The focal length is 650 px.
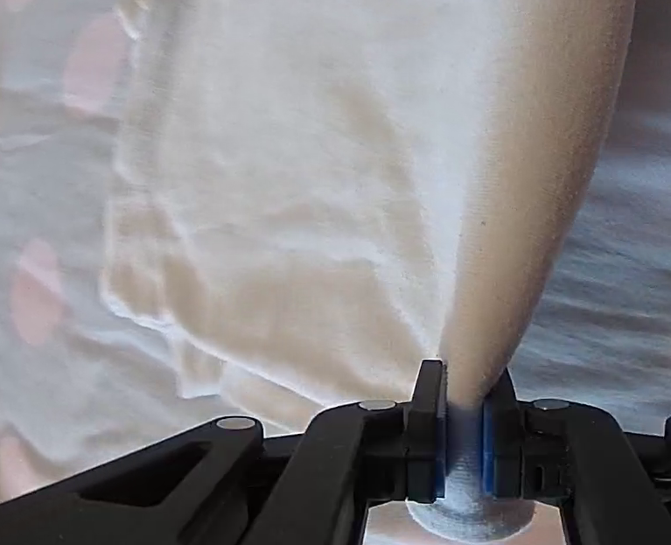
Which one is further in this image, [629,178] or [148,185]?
[148,185]

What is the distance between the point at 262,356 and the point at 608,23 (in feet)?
0.607

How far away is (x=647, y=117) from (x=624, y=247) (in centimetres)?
4.0

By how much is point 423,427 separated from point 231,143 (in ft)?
0.664

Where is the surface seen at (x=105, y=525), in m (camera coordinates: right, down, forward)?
(-0.028, 0.030, 0.071)

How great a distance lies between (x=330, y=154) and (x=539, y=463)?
0.171 metres

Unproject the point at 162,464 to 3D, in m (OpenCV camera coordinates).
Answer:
(-0.026, 0.028, 0.091)

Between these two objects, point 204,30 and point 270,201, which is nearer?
point 270,201

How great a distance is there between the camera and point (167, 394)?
0.997ft

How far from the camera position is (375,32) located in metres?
0.238

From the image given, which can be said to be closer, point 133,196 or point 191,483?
point 191,483

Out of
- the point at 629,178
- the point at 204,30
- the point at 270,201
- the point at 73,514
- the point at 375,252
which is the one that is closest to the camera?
the point at 73,514

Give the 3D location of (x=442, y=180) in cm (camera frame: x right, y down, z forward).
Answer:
(3.5, -3.1, 21.5)

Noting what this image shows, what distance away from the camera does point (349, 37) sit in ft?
0.808

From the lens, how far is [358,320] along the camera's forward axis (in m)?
0.238

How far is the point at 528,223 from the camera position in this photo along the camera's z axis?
14.4cm

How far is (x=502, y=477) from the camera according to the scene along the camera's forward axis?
0.106 meters

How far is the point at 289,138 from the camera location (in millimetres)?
263

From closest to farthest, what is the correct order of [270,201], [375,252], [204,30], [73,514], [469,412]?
[73,514] < [469,412] < [375,252] < [270,201] < [204,30]

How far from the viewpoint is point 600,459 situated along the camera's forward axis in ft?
0.276

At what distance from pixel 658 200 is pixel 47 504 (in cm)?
17.3

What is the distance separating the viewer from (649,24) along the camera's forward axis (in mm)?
176

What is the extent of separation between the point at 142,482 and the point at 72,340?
11.86 inches
